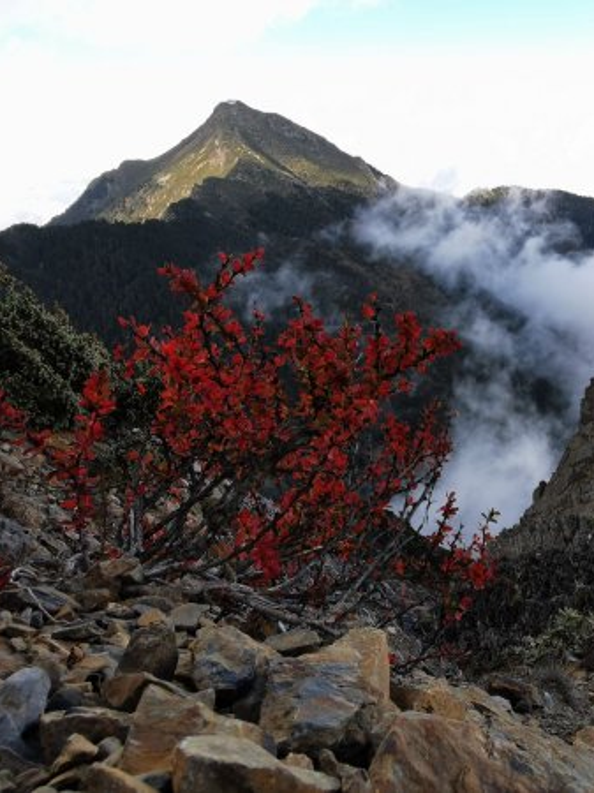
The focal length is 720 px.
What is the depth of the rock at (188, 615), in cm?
455.1
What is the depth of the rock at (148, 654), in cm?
346.9
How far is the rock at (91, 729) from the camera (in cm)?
288.3
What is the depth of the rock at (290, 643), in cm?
430.9
